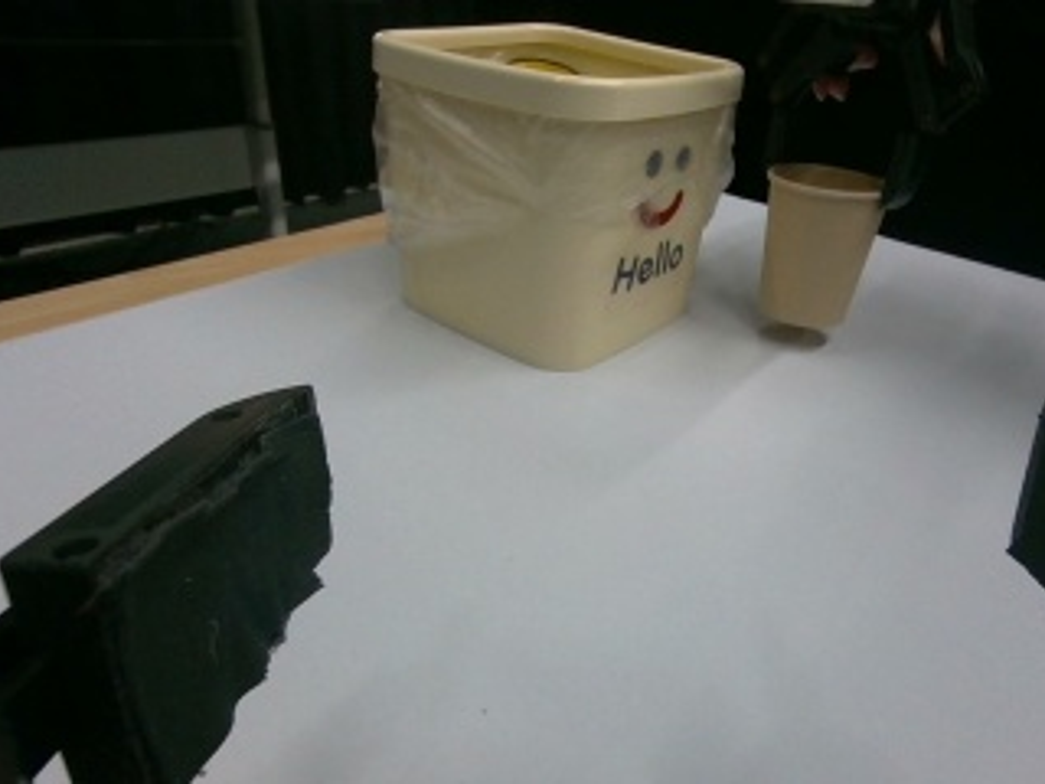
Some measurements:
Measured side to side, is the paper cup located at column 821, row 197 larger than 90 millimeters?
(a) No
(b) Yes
(a) No
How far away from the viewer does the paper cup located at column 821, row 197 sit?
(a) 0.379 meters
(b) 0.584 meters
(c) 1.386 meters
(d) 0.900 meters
(a) 0.379 meters
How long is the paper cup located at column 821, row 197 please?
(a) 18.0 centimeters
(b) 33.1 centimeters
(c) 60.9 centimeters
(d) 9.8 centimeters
(d) 9.8 centimeters
